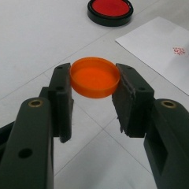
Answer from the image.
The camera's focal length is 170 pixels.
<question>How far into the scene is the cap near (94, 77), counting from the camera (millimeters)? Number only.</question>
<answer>87</answer>
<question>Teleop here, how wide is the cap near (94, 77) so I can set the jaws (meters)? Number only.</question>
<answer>0.025</answer>
